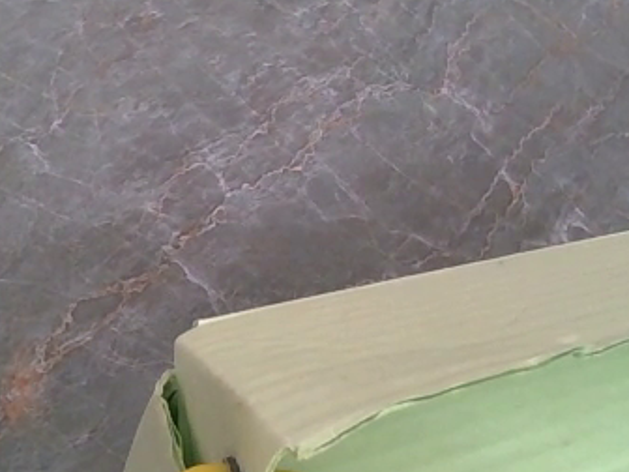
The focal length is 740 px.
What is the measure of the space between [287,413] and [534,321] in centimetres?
4.6

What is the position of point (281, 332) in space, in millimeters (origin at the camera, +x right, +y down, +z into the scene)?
(-5, 14, 106)

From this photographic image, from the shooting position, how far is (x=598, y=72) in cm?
35.7

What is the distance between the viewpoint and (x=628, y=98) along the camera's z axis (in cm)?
35.3

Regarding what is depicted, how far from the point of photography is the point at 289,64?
0.293 m

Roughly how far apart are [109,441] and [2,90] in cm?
12.7

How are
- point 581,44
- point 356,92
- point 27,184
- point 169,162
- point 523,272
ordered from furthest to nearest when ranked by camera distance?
1. point 581,44
2. point 356,92
3. point 169,162
4. point 27,184
5. point 523,272

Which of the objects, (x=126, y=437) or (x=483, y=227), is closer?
(x=126, y=437)

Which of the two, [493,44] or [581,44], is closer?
[493,44]

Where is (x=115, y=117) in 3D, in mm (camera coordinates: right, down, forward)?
(-70, -41, 251)

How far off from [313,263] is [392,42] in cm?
12.4

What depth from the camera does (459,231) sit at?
0.900ft

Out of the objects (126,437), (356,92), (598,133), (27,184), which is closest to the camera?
(126,437)

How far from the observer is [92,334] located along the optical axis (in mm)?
206

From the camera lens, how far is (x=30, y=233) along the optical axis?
8.54 inches

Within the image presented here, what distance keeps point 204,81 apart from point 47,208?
82 millimetres

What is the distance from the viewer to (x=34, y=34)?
260mm

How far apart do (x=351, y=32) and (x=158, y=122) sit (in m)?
0.103

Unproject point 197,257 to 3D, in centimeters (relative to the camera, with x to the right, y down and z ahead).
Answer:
(-3.7, 0.7, 23.2)

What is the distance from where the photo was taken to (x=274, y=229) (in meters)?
0.248

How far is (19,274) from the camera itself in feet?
0.685

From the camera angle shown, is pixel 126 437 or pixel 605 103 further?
pixel 605 103

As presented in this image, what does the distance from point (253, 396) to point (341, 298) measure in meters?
0.036
